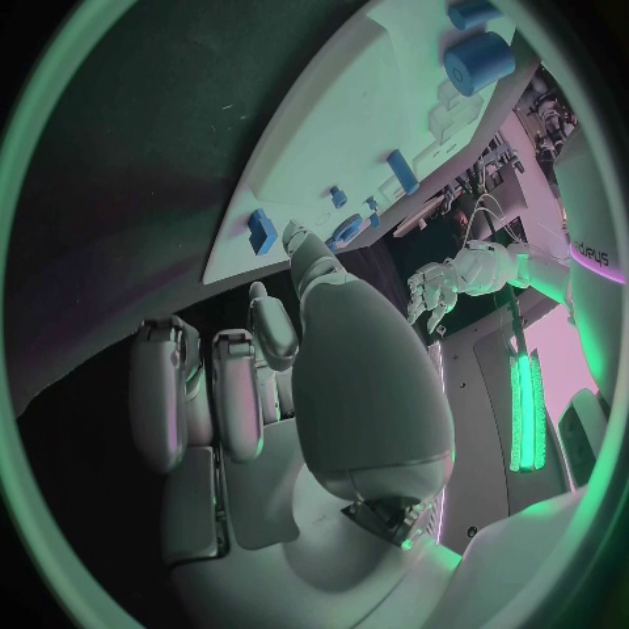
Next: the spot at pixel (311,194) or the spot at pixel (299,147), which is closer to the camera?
The spot at pixel (299,147).
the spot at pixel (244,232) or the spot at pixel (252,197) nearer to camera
The spot at pixel (252,197).
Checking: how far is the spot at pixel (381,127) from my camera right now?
0.096 m.
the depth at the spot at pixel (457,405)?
1.509 m.
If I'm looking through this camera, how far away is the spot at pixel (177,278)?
0.143 m.
